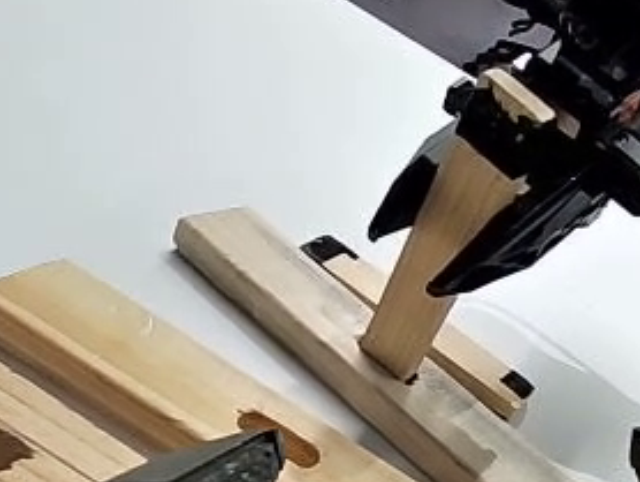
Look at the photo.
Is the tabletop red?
No, it's white.
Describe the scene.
Several pale wooden pieces lie on a white surface, one of them a bar with black ends. A black gripper at the upper right is around an upright piece of wood that meets a longer beam. At the lower left is a wooden part with a slot, and a dark pointed tip shows at the bottom edge.
Of the two, the surface at x=132, y=277 and the surface at x=558, y=330, which one is farther back?
the surface at x=558, y=330
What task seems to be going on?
Assembling wooden pieces
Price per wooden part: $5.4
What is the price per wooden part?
The price per wooden part is $5.4.
Distance from camera: which is greater, the surface at x=206, y=291 or the surface at x=3, y=319?
the surface at x=206, y=291
From the camera, how far is the spot at x=438, y=243? Round it.
about 27cm
